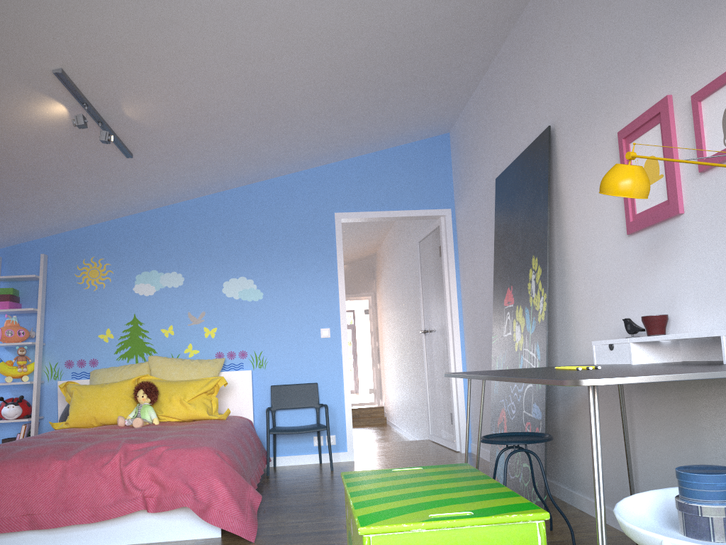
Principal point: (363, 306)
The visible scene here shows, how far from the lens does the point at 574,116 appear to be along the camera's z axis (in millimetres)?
3096

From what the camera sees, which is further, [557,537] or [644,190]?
[557,537]

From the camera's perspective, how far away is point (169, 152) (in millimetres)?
4248

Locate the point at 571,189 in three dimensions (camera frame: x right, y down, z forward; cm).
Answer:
(105, -59, 318)

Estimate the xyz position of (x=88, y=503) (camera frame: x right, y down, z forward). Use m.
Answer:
(-1.31, 0.94, 2.99)

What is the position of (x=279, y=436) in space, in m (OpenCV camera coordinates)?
(-0.70, 1.08, 5.25)

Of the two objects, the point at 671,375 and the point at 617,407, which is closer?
the point at 671,375

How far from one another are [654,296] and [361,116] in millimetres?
2803

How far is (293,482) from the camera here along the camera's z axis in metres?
4.46

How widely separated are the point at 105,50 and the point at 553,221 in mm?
2391

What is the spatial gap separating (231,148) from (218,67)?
1197 mm

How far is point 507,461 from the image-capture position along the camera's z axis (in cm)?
270

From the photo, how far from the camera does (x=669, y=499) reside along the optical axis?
155cm

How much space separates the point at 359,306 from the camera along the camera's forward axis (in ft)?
39.5

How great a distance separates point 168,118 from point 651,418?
306cm

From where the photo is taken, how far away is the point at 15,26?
8.34ft

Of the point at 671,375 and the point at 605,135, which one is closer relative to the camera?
the point at 671,375

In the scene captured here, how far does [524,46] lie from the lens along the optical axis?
372cm

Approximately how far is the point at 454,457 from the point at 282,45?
3.42 m

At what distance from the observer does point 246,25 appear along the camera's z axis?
9.90 ft

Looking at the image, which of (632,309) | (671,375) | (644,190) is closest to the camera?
(671,375)

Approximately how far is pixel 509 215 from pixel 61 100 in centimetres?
261

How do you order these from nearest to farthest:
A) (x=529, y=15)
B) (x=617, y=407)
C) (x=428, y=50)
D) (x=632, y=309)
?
1. (x=632, y=309)
2. (x=617, y=407)
3. (x=529, y=15)
4. (x=428, y=50)
